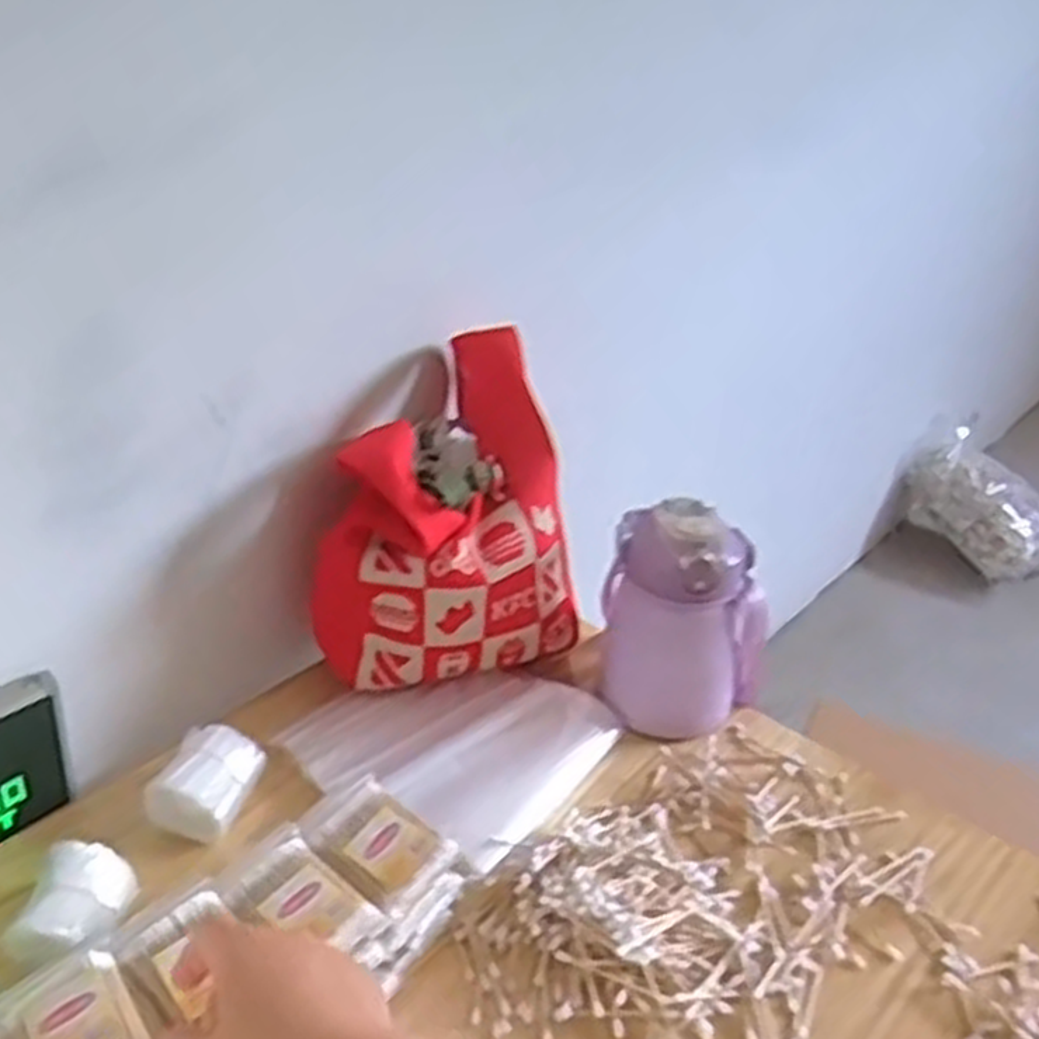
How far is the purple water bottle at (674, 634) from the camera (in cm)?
84.8
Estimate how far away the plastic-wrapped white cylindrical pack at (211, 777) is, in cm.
75.7
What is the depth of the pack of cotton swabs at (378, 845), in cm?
64.5
